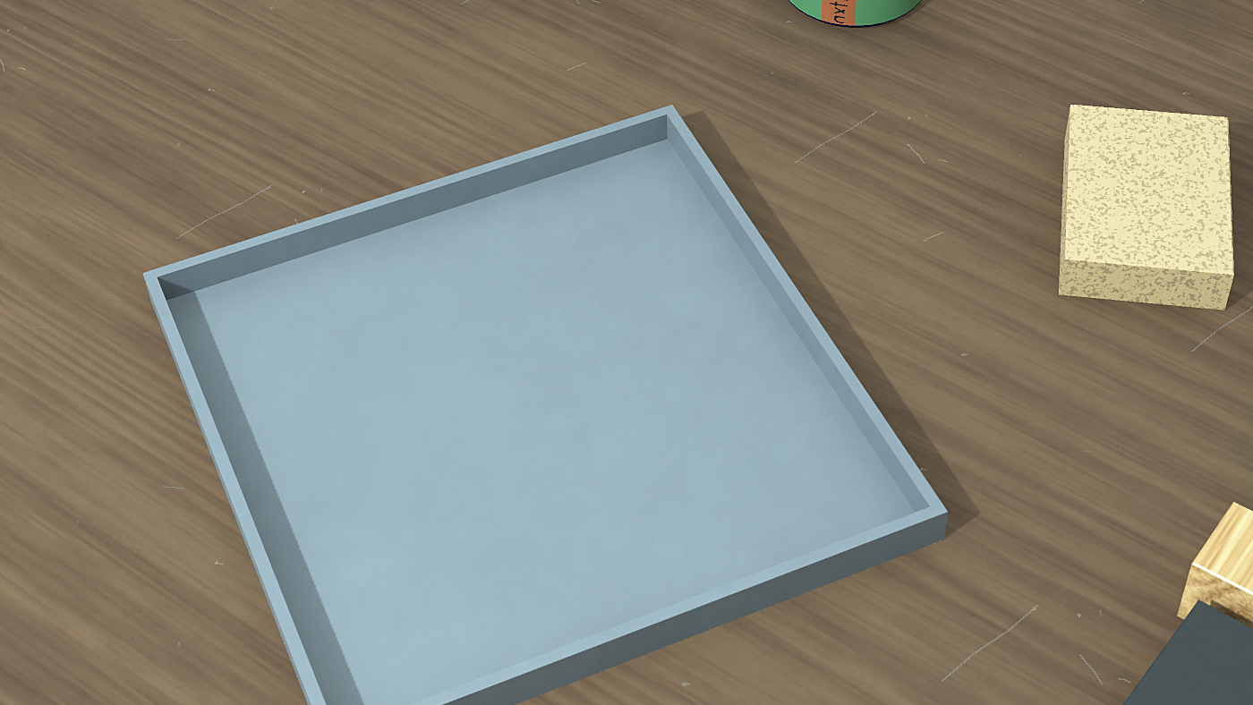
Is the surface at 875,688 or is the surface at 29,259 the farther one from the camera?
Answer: surface at 29,259
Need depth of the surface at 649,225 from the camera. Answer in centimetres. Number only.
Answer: 109.5
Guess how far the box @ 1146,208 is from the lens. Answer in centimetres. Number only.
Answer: 105.8
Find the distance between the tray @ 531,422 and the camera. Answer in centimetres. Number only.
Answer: 101.1
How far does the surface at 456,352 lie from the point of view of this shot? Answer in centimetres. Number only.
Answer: 104.2
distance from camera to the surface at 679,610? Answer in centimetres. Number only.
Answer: 91.5
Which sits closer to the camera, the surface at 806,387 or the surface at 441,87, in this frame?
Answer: surface at 806,387
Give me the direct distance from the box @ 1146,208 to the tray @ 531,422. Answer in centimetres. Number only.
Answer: 32.7
